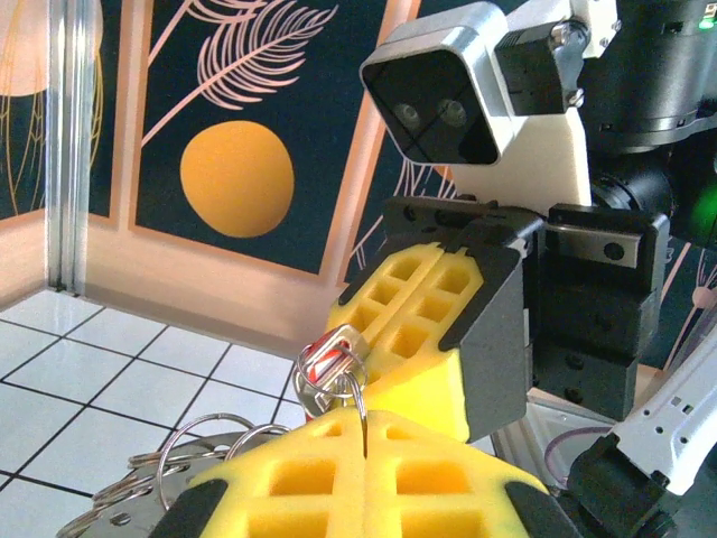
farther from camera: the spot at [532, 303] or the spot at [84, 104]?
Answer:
the spot at [84, 104]
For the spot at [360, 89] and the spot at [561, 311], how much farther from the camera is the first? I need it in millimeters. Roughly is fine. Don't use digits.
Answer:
four hundred sixty-nine millimetres
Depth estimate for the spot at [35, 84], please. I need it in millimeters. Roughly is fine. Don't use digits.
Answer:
five hundred ninety-one millimetres
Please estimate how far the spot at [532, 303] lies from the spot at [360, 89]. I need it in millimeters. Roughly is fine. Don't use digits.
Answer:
five hundred forty-one millimetres
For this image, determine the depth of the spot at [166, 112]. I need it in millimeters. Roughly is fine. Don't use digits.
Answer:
six hundred forty-nine millimetres
